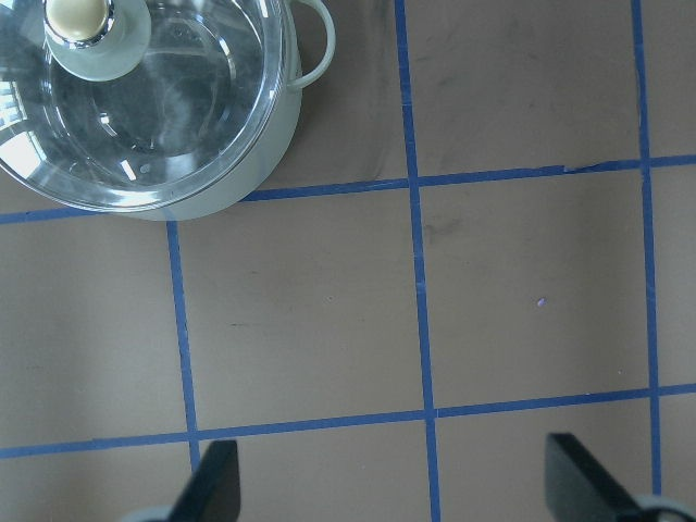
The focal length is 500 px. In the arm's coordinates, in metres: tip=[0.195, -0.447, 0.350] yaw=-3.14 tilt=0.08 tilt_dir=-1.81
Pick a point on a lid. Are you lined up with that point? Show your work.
Lid: at (175, 102)
Going straight down, the gripper lands at: (357, 312)
Offset right in the picture ≈ -0.159 m
Offset up in the picture ≈ 0.195 m
Picture right, in the arm's axes = (cos(yaw), sin(yaw)) = (cos(-3.14), sin(-3.14)) = (-1.000, -0.002)
Picture up, in the arm's axes = (-sin(yaw), cos(yaw)) = (0.002, -1.000)
Move = offset right × picture right + offset up × picture up = -0.159 × (-1.000, -0.002) + 0.195 × (0.002, -1.000) = (0.159, -0.195) m
Target = tip + move = (0.195, -0.447) + (0.159, -0.195) = (0.354, -0.642) m
Distance to move = √(0.159² + (-0.195)²) = 0.252 m
Lined up (within 0.02 m)? 0.252 ≥ 0.02, so no
